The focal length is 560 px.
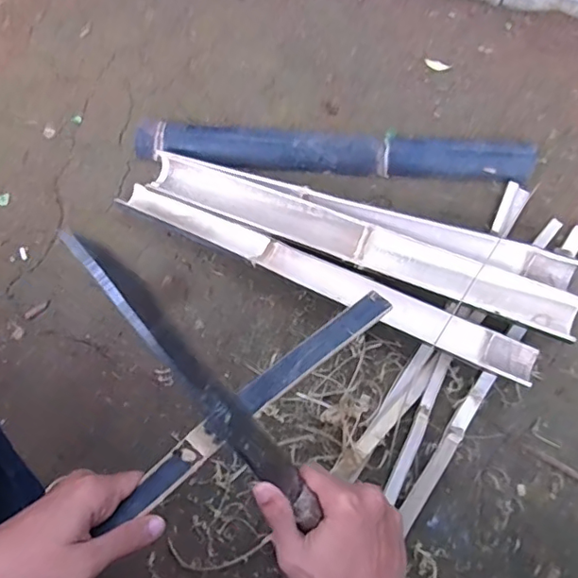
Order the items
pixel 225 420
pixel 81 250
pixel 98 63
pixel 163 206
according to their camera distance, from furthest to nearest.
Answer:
pixel 98 63 → pixel 163 206 → pixel 225 420 → pixel 81 250

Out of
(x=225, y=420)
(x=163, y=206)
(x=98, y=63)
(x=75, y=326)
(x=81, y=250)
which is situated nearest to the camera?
(x=81, y=250)

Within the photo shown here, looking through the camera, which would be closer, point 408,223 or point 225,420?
point 225,420

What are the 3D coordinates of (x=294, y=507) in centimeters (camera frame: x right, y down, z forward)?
(0.4, 15.6, 39.8)

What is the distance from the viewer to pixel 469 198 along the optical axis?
50.94 inches

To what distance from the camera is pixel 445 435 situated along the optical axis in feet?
3.31

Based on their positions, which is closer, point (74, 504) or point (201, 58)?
point (74, 504)

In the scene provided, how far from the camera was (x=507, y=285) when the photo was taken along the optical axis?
109.4 centimetres

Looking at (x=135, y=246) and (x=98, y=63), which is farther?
(x=98, y=63)

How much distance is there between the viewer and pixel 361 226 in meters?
1.15

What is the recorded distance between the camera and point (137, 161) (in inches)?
52.77

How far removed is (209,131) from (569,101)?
91.6 centimetres

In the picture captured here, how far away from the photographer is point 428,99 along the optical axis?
1.44 m

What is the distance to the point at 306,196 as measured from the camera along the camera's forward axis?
3.959 ft

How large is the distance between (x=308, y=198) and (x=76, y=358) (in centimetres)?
57.7

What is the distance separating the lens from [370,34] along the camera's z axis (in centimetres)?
154.9

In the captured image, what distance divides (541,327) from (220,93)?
3.082ft

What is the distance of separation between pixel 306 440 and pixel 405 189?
624 millimetres

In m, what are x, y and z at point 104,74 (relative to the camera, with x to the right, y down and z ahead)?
(-0.480, -0.559, 1.461)

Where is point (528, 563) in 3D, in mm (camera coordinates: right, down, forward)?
(403, 462, 941)

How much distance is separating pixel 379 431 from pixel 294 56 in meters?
1.01

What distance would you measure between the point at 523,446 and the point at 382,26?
115.9 cm

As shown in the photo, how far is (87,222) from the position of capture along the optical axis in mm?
1245
